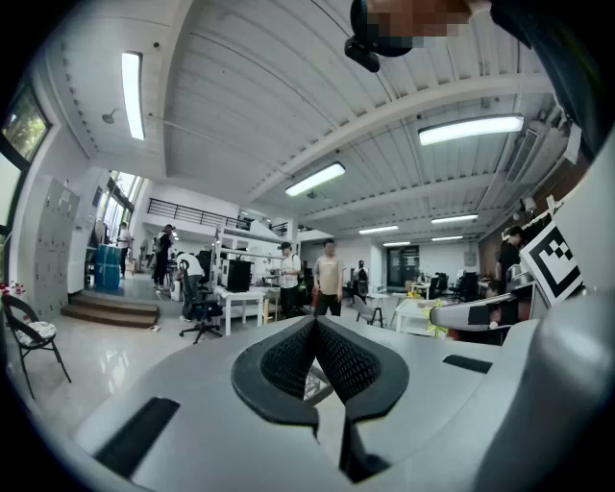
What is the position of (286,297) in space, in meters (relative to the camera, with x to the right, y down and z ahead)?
(-0.468, 1.010, 2.682)

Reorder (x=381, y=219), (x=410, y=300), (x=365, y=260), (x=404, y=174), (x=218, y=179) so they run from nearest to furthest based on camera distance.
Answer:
1. (x=410, y=300)
2. (x=404, y=174)
3. (x=218, y=179)
4. (x=381, y=219)
5. (x=365, y=260)

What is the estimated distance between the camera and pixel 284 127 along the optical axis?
4.821ft

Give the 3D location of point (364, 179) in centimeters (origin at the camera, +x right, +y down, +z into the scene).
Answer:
(98.3, -121.3, 245.3)

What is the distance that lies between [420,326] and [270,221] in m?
8.403

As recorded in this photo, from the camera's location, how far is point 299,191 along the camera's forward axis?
2.402 meters

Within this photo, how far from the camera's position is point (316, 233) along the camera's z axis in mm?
6084

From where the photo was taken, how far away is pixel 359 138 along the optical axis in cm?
158.5

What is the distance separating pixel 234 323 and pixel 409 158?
13.164ft

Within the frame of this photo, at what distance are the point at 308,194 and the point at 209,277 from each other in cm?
297.5

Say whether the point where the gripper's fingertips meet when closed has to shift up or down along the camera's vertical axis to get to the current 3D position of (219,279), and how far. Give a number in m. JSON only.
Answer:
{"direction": "down", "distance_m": 0.536}

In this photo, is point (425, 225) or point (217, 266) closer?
point (217, 266)

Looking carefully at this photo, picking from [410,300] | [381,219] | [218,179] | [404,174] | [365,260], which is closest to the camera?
[410,300]

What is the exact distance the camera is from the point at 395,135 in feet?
4.692

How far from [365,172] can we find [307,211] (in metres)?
2.221

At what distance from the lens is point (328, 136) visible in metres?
1.559

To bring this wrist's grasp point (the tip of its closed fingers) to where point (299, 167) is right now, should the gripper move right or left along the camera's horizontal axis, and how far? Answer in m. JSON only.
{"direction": "left", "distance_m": 0.185}

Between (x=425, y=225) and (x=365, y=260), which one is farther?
(x=365, y=260)

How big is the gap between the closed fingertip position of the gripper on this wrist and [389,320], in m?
3.635

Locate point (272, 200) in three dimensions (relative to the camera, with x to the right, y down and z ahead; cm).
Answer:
(-97.9, -113.2, 352.1)

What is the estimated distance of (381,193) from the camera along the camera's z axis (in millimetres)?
2877

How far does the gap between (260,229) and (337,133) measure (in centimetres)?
622.9

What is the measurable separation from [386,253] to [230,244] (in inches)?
305.13

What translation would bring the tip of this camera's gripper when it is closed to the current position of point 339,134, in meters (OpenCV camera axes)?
(0.322, -1.343, 1.320)

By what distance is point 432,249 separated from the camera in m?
5.564

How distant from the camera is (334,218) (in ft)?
14.827
